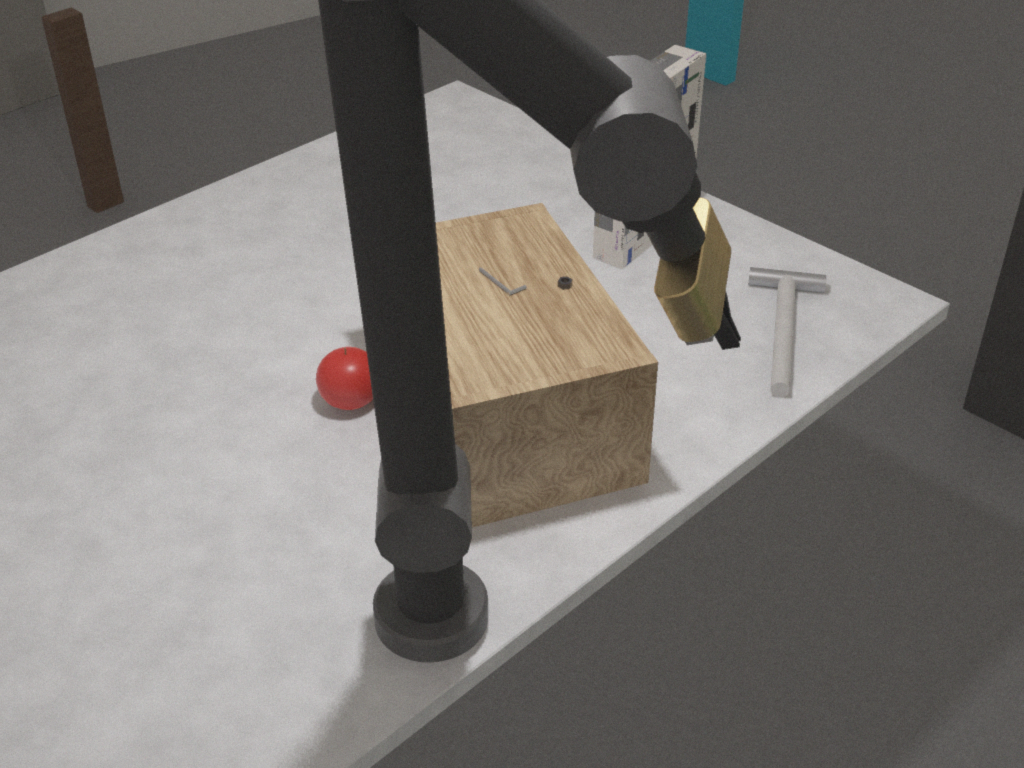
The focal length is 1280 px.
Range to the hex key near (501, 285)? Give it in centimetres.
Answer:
155
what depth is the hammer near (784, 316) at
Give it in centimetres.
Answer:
178
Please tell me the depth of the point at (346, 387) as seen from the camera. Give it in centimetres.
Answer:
161
